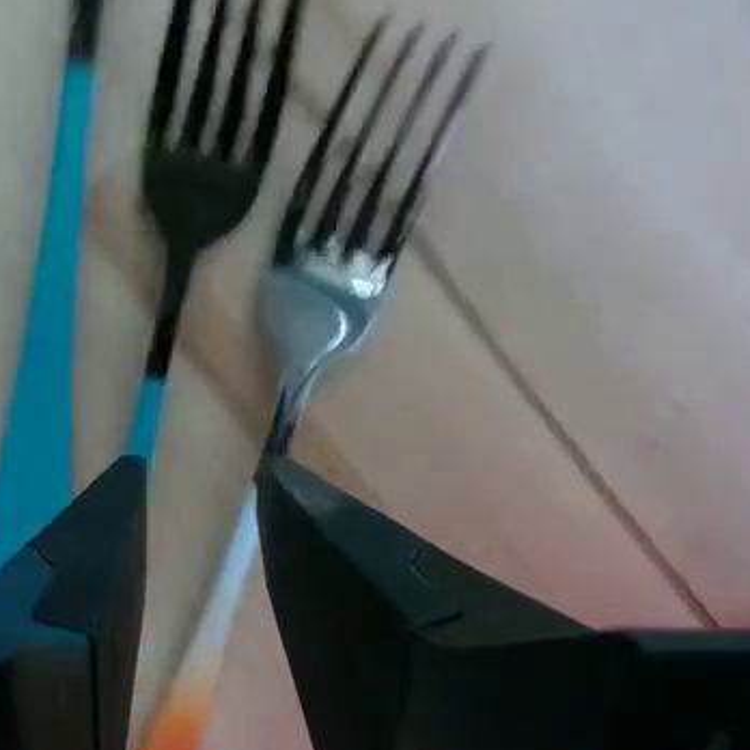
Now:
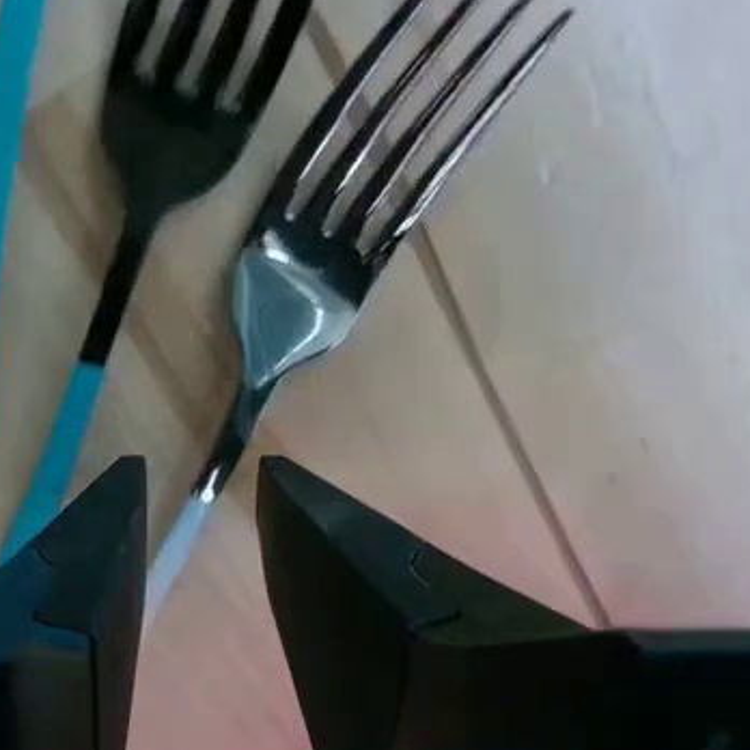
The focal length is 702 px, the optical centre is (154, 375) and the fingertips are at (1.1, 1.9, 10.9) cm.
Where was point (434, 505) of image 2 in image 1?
[481, 482]
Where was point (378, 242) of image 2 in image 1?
[382, 253]
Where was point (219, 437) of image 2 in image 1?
[269, 434]
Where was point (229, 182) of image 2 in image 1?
[249, 221]
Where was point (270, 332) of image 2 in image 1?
[300, 338]
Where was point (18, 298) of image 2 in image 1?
[92, 334]
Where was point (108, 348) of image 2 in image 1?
[166, 366]
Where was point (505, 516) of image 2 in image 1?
[551, 486]
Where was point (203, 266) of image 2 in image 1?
[239, 291]
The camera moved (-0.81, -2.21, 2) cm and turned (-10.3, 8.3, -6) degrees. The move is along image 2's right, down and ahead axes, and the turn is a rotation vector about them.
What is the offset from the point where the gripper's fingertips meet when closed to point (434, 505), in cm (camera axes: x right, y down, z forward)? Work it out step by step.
Same point in image 1: (481, 482)
Lens distortion: small
Corrected for the turn = (481, 482) rotated by (10.3, -8.3, 6) degrees = (355, 379)
Parallax in y = 379 - 505 = -126 px
Pixels from centre = 379 - 375 = 4 px
Depth = (focal length · move down - pixels from centre · move ahead) / parallax = (702 · (-2.21) - 4 · 2) / (-126) = (-1551.42 - 8) / (-126) = -1559.42 / (-126) = 12.4 cm
Right of the camera = (x - centre x) · depth / focal length = (434 - 154) · 12.4 / 702 = 4.9 cm
Down from the camera = (y - centre y) · depth / focal length = (505 - 375) · 12.4 / 702 = 2.3 cm
From the fingertips = (right, down, depth) - fingertips = (4.9, 2.3, 12.4) - (1.1, 1.9, 10.9) = (3.8, 0.4, 1.5) cm
Would the fingertips close on that exact spot? maybe
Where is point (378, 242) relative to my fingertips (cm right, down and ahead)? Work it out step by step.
Same point in image 1: (382, 253)
Lens distortion: small
Corrected for the turn = (382, 253) rotated by (10.3, -8.3, 6) degrees = (300, 145)
Parallax in y = 145 - 242 = -97 px
Pixels from centre = 145 - 375 = -230 px
Depth = (focal length · move down - pixels from centre · move ahead) / parallax = (702 · (-2.21) - (-230) · 2) / (-97) = (-1551.42 - (-460)) / (-97) = -1091.42 / (-97) = 11.3 cm
Right of the camera = (x - centre x) · depth / focal length = (378 - 154) · 11.3 / 702 = 3.6 cm
Down from the camera = (y - centre y) · depth / focal length = (242 - 375) · 11.3 / 702 = -2.1 cm
From the fingertips = (right, down, depth) - fingertips = (3.6, -2.1, 11.3) - (1.1, 1.9, 10.9) = (2.5, -4.0, 0.4) cm
Would the fingertips close on that exact spot? no
